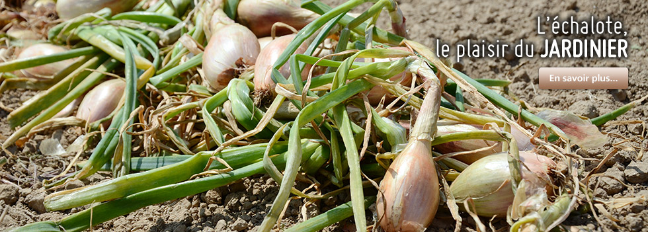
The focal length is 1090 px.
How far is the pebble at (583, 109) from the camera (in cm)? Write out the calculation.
Endpoints: (568, 107), (598, 116)
True span ≈ 2.1 cm
Span in pixels = √((598 - 568)² + (116 - 107)²) = 31 px
Depth = focal length × true span / span in pixels = 1090 × 2.1 / 31 = 73.8 cm
